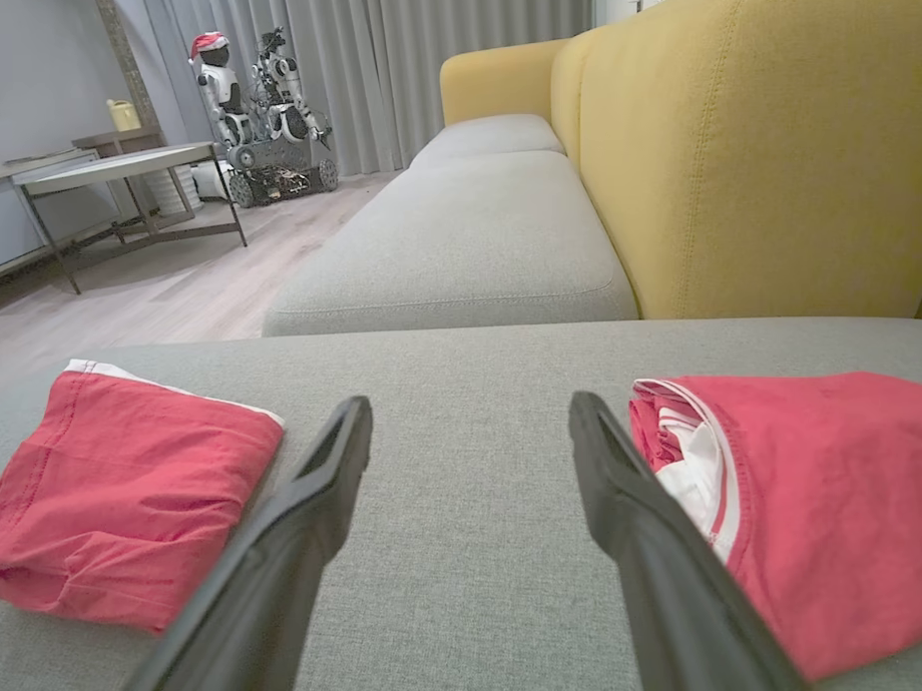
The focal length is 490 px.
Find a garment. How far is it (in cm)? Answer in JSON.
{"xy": [130, 477], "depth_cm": 29.4}
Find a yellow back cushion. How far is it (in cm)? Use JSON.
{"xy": [786, 93], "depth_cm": 46.9}
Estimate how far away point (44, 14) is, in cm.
252.5
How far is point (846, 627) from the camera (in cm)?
20.1
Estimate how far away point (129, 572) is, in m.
0.24
